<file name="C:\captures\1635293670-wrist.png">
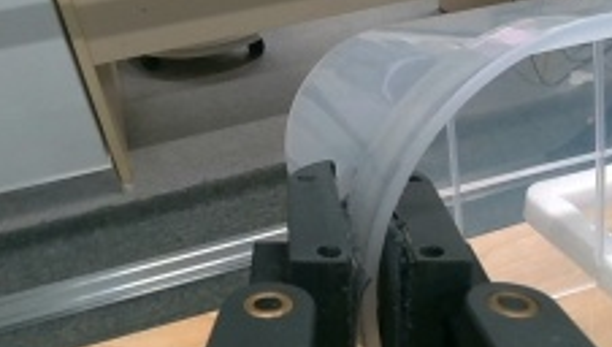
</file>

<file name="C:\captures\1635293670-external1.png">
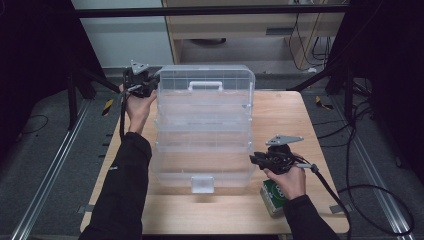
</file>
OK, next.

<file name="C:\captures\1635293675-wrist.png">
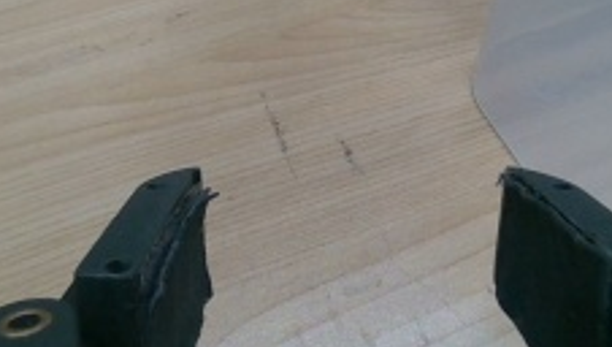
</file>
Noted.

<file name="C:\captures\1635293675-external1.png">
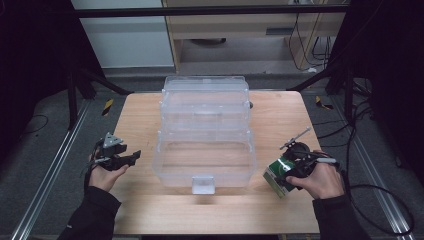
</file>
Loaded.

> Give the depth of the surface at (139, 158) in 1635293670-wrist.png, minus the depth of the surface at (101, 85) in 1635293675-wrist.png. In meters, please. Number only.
1.29
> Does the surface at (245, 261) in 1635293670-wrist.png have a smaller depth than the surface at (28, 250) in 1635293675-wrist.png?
no
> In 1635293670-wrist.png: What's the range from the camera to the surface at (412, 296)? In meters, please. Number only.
0.08
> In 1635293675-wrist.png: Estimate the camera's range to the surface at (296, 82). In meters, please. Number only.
0.23
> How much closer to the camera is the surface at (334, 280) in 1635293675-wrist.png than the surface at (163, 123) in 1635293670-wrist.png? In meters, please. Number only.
1.45
